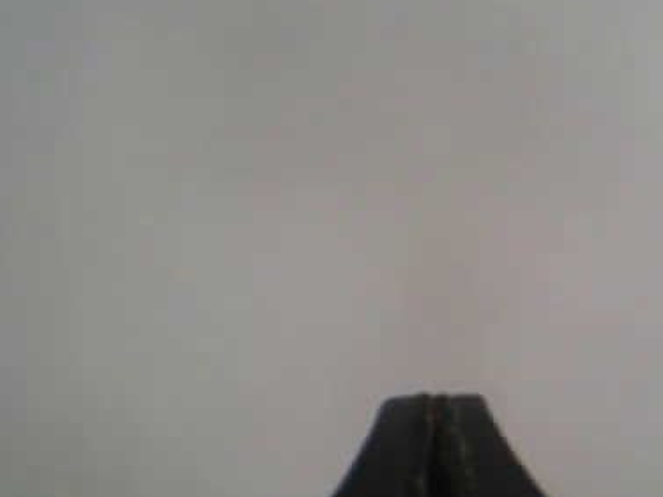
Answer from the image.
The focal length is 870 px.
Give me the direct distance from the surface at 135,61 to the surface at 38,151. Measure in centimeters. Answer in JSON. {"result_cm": 5.5}
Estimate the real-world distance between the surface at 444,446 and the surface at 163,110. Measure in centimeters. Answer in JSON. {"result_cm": 29.3}
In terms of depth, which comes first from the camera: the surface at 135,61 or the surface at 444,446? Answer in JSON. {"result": "surface at 444,446"}
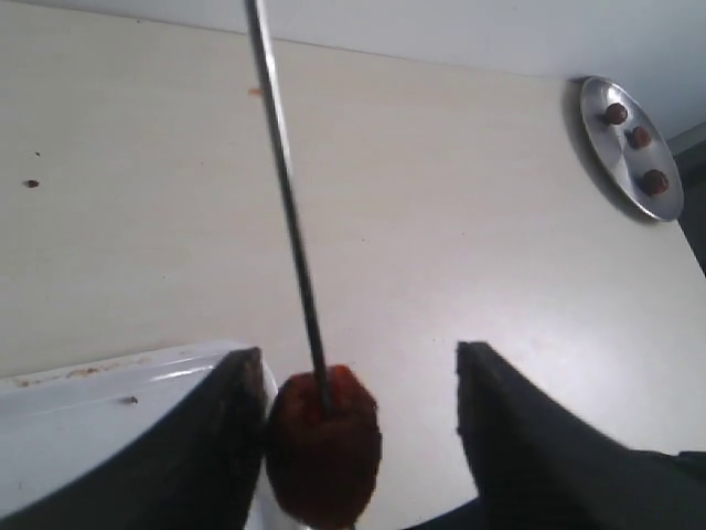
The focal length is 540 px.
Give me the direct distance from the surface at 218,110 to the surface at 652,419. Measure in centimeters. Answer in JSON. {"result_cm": 46.6}
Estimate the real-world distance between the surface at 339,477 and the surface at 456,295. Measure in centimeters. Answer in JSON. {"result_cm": 32.6}
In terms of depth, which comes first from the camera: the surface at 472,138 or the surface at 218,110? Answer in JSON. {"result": "surface at 218,110"}
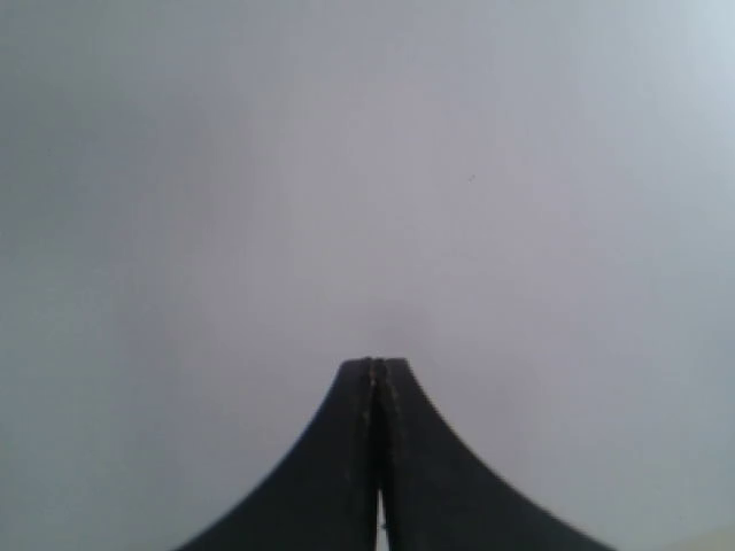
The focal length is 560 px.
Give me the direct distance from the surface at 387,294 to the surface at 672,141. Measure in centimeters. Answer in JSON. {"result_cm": 41.2}
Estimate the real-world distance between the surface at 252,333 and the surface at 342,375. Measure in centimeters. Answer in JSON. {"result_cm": 48.4}
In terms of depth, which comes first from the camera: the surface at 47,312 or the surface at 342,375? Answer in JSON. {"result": "surface at 342,375"}
